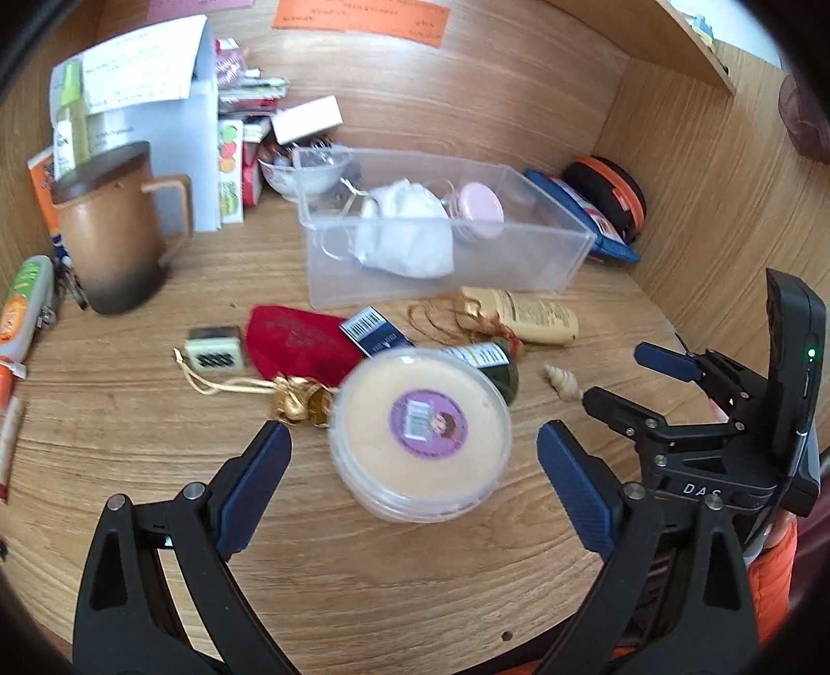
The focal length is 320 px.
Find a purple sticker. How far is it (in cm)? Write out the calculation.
Location: (428, 422)
Edge pixels: (389, 423), (467, 423)
Size in the image = 467 - 389 = 78 px
Physical size ≈ 2.9 cm
Distance = focal length × physical size / size in the image = 320 × 2.9 / 78 = 11.9 cm
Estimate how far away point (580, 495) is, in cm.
7.1
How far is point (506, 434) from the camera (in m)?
0.113
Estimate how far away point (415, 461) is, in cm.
9.9
